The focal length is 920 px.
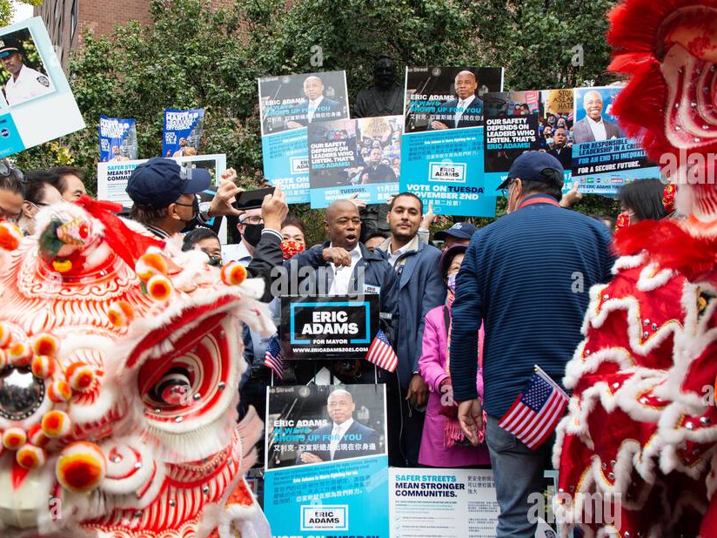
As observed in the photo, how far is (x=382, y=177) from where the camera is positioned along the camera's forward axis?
9.27 meters

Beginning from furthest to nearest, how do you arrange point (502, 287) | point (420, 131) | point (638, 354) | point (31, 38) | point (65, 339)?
point (420, 131)
point (31, 38)
point (502, 287)
point (638, 354)
point (65, 339)

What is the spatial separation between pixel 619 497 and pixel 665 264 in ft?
2.97

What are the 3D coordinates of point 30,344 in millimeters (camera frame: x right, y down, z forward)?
(-767, 175, 2108)

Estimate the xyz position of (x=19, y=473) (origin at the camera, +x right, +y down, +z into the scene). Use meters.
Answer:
(-0.76, 0.46, 2.01)

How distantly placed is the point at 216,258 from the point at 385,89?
27.9ft

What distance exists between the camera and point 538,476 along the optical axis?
428 centimetres

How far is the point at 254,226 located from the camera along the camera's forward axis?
601cm

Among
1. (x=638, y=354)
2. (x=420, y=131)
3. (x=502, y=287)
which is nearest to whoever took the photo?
(x=638, y=354)

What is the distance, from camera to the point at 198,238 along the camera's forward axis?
5.13m

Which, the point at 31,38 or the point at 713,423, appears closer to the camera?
the point at 713,423

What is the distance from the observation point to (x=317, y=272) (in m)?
6.10

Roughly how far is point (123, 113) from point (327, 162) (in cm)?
1115

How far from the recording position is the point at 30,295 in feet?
7.68

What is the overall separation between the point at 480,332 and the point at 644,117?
8.55ft

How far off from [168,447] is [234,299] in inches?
16.4

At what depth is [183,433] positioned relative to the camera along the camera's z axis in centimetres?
226

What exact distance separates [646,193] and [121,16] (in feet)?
102

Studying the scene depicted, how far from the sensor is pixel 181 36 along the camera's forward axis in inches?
782

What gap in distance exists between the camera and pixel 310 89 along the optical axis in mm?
10224

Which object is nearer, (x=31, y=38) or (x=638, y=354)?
(x=638, y=354)

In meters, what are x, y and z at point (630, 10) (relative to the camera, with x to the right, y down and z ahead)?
(0.81, -0.77, 2.83)

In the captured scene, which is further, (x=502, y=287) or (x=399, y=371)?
(x=399, y=371)
